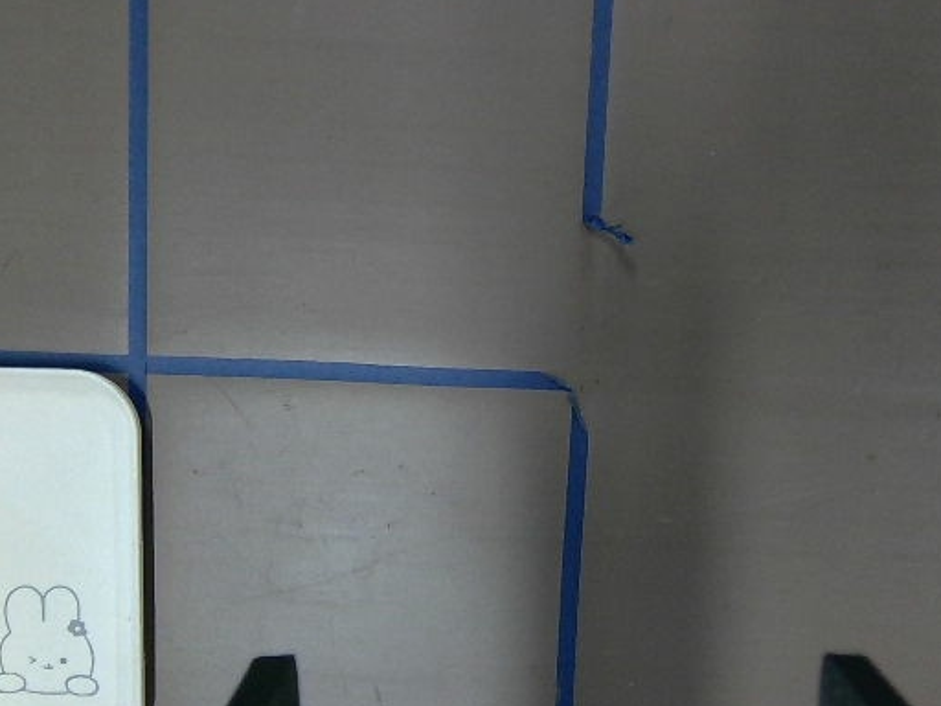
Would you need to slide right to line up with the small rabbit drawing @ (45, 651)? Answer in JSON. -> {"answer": false}
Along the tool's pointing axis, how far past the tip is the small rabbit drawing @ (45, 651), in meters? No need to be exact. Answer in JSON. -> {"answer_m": 0.30}
